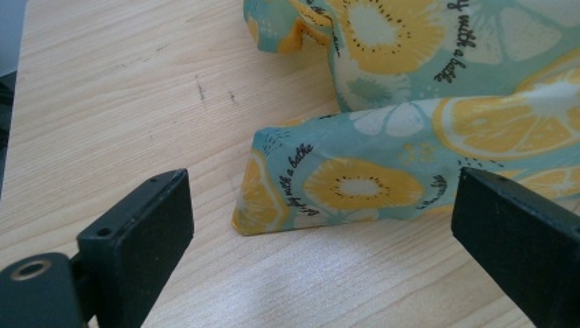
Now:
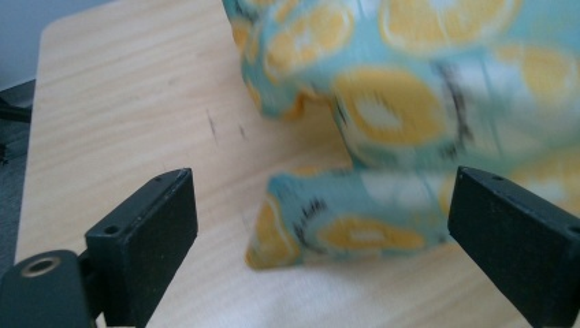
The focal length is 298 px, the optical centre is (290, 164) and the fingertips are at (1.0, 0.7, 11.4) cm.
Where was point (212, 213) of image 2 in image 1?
[199, 180]
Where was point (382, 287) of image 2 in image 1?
[380, 252]
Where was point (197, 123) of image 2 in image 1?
[185, 90]
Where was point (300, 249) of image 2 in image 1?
[289, 211]
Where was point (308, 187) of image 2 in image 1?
[294, 135]
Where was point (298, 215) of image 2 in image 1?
[285, 165]
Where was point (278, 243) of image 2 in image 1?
[265, 205]
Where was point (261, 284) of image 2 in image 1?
[250, 251]
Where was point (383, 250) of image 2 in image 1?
[381, 212]
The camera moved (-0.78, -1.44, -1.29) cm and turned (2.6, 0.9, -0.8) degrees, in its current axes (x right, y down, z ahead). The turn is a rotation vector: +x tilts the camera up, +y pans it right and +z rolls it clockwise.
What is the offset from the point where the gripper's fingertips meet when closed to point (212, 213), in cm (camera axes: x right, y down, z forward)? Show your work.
Same point in image 1: (199, 180)
Lens distortion: small
Corrected for the turn = (199, 180) rotated by (-2.6, -0.9, 0.8) degrees = (193, 192)
Disparity in y = 192 − 213 = -21 px
Pixels from centre = 192 − 164 = 28 px
Depth = (focal length × move down − pixels from centre × move ahead) ÷ disparity = (298 × (-1.44) − 28 × (-1.29)) ÷ (-21) = (-429.12 − (-36.12)) ÷ (-21) = -393 ÷ (-21) = 18.7 cm
Right of the camera = (x − centre x) × depth ÷ focal length = (212 − 290) × 18.7 ÷ 298 = -4.9 cm
Down from the camera = (y − centre y) × depth ÷ focal length = (213 − 164) × 18.7 ÷ 298 = 3.1 cm
Offset = (right, down, depth) − fingertips = (-4.9, 3.1, 18.7) − (1.0, 0.7, 11.4) = (-5.9, 2.4, 7.3) cm
Between the fingers? no
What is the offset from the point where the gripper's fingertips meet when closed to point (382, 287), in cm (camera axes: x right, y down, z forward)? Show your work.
Same point in image 1: (380, 252)
Lens distortion: small
Corrected for the turn = (380, 252) rotated by (-2.6, -0.9, 0.8) degrees = (375, 268)
Disparity in y = 268 − 287 = -19 px
Pixels from centre = 268 − 164 = 104 px
Depth = (focal length × move down − pixels from centre × move ahead) ÷ disparity = (298 × (-1.44) − 104 × (-1.29)) ÷ (-19) = (-429.12 − (-134.16)) ÷ (-19) = -294.96 ÷ (-19) = 15.5 cm
Right of the camera = (x − centre x) × depth ÷ focal length = (382 − 290) × 15.5 ÷ 298 = 4.8 cm
Down from the camera = (y − centre y) × depth ÷ focal length = (287 − 164) × 15.5 ÷ 298 = 6.4 cm
Offset = (right, down, depth) − fingertips = (4.8, 6.4, 15.5) − (1.0, 0.7, 11.4) = (3.8, 5.7, 4.1) cm
Between the fingers? no
